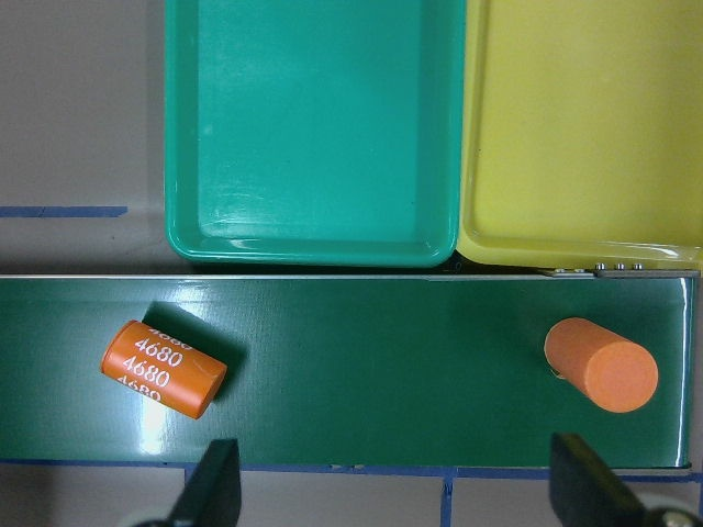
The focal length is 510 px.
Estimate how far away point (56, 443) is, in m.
0.413
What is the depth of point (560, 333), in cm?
37.8
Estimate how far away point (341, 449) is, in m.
0.403
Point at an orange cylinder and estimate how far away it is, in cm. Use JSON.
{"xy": [145, 359], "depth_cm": 37.9}
